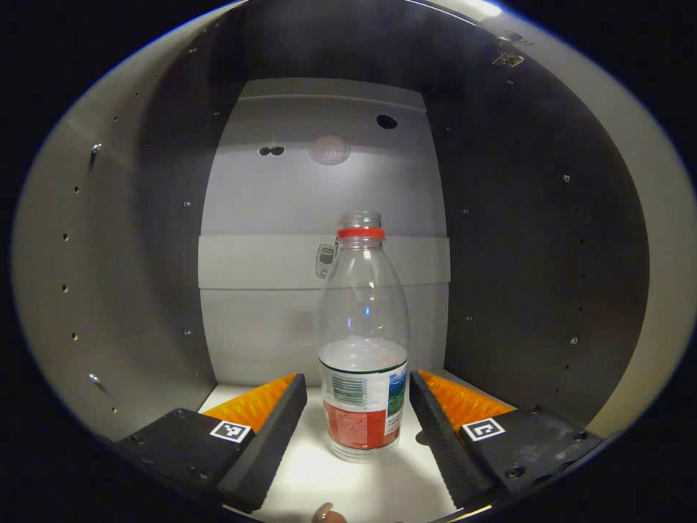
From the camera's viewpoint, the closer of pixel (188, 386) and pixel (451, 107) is pixel (188, 386).
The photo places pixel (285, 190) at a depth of 0.297 m.
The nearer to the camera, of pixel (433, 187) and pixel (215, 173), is pixel (215, 173).
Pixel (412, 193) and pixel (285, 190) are 0.186 m apart.
